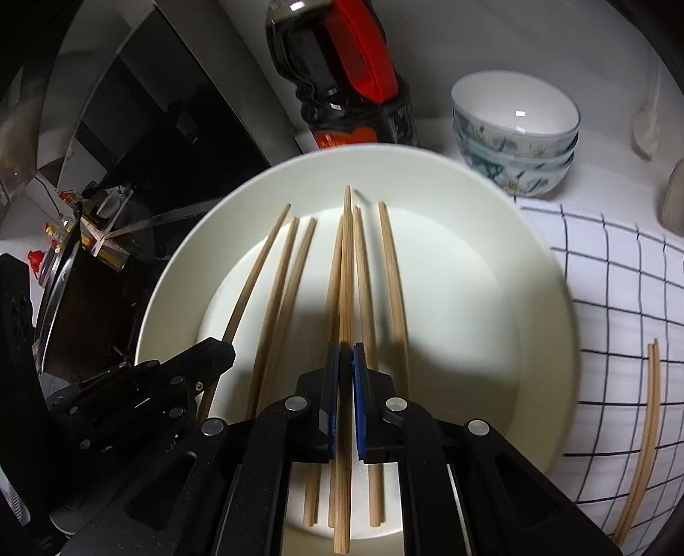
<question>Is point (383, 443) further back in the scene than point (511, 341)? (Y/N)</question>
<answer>N</answer>
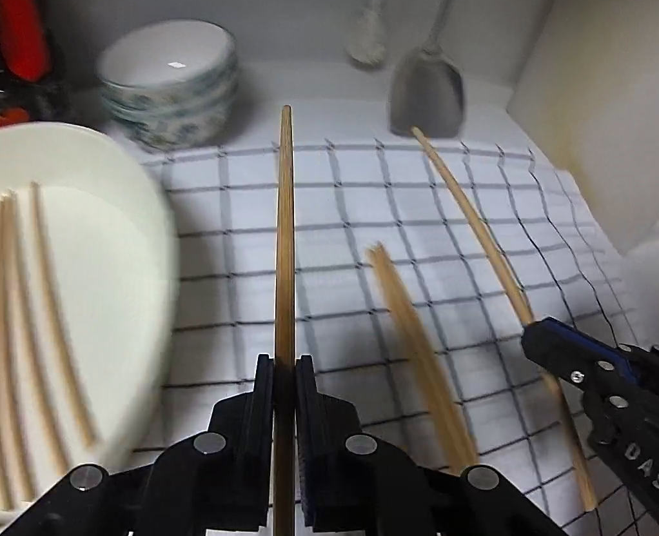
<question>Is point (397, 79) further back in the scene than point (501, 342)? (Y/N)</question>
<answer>Y</answer>
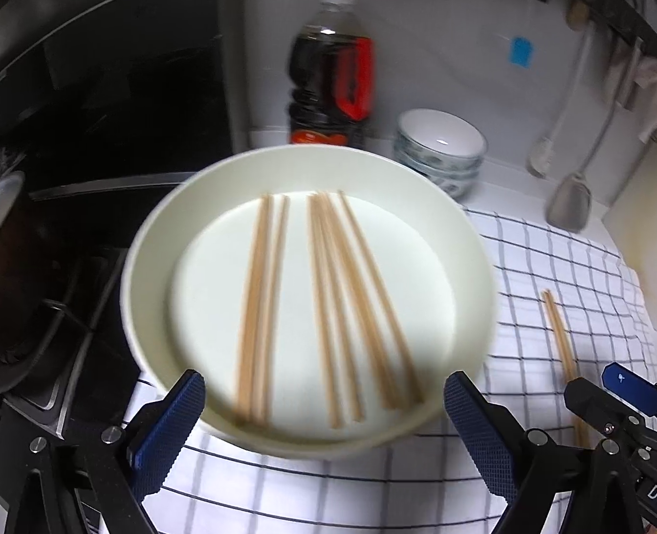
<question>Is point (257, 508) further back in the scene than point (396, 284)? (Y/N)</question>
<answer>N</answer>
